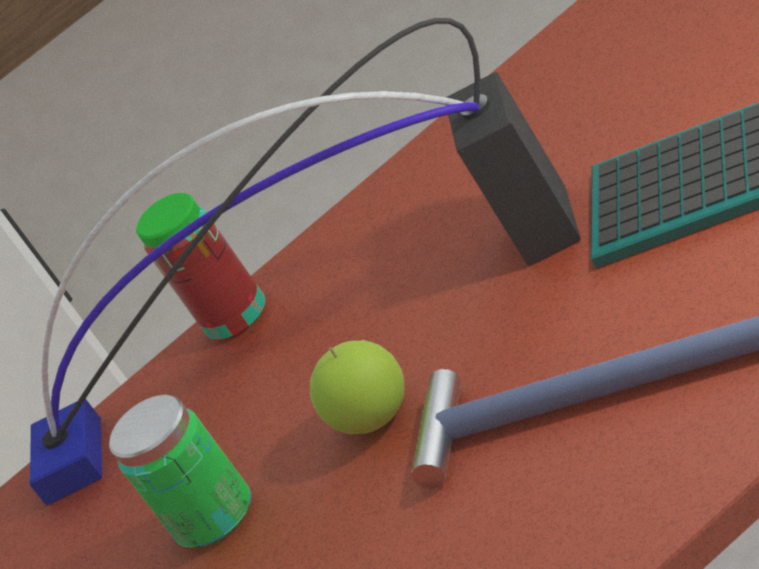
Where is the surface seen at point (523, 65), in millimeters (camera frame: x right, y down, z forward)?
(135, -205, 2513)

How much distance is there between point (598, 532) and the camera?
196.9 centimetres

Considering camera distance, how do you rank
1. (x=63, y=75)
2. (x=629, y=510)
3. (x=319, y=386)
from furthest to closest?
(x=63, y=75) → (x=319, y=386) → (x=629, y=510)

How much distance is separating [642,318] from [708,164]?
6.41 inches

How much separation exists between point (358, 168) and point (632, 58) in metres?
1.977

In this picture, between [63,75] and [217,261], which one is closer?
[217,261]

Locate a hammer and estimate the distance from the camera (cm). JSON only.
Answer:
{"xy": [561, 391], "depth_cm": 208.0}

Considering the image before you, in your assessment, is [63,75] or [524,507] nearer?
[524,507]

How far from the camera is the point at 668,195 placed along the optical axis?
221.0 cm

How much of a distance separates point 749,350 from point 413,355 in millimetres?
339

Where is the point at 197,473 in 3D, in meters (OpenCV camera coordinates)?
(-0.146, 0.151, 2.152)

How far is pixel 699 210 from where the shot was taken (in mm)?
2180

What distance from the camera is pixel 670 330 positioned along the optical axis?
6.907 feet

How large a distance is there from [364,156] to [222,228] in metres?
0.268

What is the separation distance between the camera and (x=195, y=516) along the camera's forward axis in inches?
85.33

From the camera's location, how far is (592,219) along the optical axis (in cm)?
224.4

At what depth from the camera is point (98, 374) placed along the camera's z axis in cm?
230.6

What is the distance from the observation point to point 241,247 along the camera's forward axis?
4385 mm
